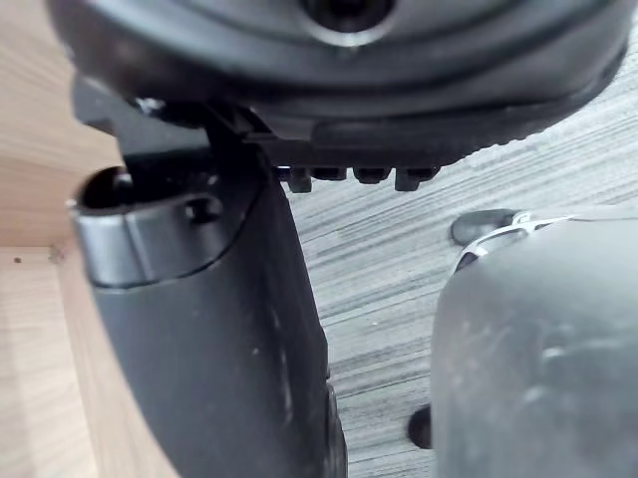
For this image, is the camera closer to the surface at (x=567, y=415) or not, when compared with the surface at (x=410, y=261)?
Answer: Yes.
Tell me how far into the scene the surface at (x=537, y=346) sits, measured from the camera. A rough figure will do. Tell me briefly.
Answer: Its depth is about 97 mm.
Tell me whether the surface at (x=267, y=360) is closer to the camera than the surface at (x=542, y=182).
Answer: Yes.
